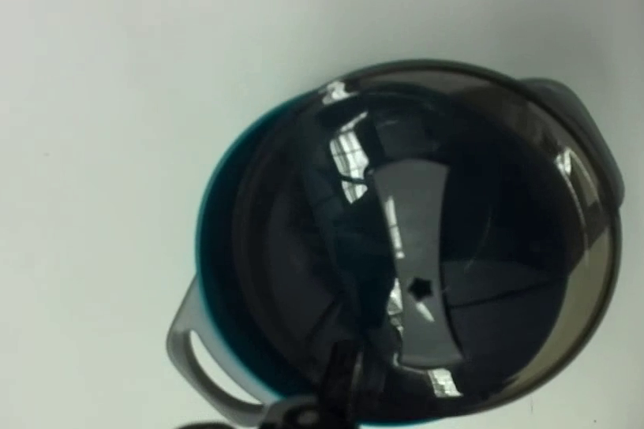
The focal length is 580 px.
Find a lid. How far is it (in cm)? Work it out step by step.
Location: (423, 221)
Opposite edges: (226, 231), (616, 255)
Apparent size = sqrt((616 - 226)^2 + (255 - 231)^2) = 391 px
Actual size ≈ 11.3 cm
Depth = focal length * actual size / apparent size = 580 * 11.3 / 391 = 16.8 cm
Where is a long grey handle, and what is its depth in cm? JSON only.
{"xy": [245, 412], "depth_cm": 19.7}
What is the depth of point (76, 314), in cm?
27.3
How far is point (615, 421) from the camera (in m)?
0.295
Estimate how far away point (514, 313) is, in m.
0.171
